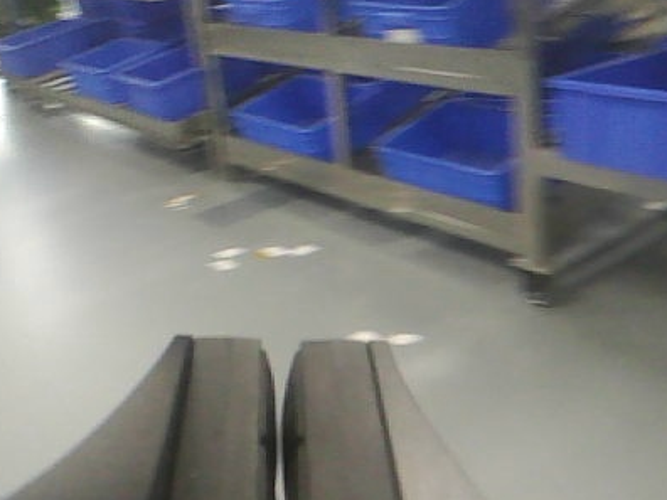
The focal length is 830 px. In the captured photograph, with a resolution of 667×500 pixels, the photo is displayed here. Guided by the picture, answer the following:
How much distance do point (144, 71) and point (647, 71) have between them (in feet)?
6.435

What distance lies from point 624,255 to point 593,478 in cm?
87.9

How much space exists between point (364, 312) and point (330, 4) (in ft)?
2.836

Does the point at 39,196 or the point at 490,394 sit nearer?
the point at 490,394

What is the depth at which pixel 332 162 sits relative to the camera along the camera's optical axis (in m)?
2.532

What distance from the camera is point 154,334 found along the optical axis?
2011 millimetres

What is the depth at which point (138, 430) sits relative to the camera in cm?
9.1

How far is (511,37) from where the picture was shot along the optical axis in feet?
6.800

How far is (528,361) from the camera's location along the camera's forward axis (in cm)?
181.0

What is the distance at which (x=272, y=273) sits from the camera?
89.18 inches

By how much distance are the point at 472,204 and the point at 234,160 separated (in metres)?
1.041

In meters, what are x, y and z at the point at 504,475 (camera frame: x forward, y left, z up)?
(1.499, -0.290, -0.386)

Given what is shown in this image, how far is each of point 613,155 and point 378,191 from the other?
0.782m

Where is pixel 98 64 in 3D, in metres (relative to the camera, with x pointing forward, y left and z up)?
(3.553, 1.033, 0.817)

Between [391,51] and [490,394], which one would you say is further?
[391,51]

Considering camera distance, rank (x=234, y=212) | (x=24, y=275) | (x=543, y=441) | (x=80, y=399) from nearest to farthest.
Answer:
(x=543, y=441)
(x=80, y=399)
(x=24, y=275)
(x=234, y=212)

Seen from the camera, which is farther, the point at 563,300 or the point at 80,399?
the point at 563,300

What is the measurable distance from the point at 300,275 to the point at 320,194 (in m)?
0.574

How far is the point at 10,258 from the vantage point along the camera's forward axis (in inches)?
98.71

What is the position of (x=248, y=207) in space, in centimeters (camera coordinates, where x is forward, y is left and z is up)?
(271.0, 27.8, 13.8)

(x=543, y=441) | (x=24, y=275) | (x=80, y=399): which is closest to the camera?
(x=543, y=441)

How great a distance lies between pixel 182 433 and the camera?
93 millimetres

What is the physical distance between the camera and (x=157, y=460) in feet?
0.281
